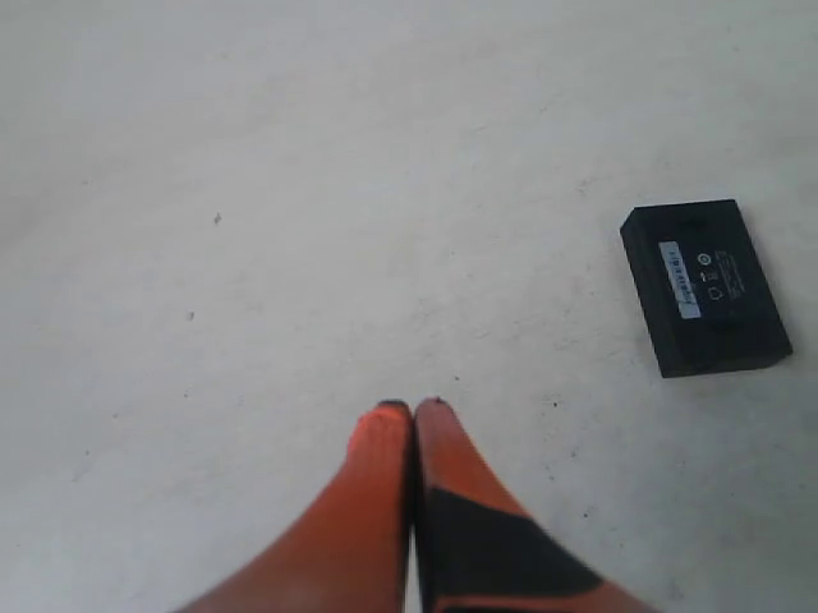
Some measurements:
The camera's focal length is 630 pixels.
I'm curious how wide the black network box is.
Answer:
Around 2.3in, I'd say.
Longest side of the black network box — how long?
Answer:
Somewhere around 3.3in.
